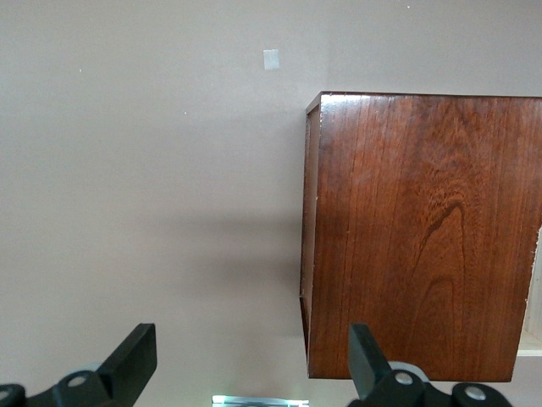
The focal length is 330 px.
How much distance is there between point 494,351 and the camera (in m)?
0.398

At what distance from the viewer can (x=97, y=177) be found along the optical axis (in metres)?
0.569

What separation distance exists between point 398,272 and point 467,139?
0.536ft

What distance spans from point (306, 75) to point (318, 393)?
0.603 m

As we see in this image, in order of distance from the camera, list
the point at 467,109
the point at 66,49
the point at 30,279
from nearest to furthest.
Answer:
the point at 467,109
the point at 66,49
the point at 30,279

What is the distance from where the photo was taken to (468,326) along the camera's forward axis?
1.285ft

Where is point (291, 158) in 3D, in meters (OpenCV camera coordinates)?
(0.031, -0.083, 0.560)

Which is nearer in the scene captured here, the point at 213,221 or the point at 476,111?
the point at 476,111

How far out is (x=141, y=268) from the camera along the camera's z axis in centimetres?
60.2

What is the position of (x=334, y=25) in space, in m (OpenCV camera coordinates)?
(0.097, -0.288, 0.517)

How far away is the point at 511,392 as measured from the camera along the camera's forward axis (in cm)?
64.9

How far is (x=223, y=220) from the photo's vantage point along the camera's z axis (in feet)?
1.911

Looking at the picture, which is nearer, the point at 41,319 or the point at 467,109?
the point at 467,109

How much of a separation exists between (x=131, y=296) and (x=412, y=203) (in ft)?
1.706

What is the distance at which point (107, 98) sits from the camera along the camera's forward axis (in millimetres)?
542

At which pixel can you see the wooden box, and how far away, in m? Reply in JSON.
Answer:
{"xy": [424, 229], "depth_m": 0.367}

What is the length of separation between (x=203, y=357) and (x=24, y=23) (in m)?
0.652

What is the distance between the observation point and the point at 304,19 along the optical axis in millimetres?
515
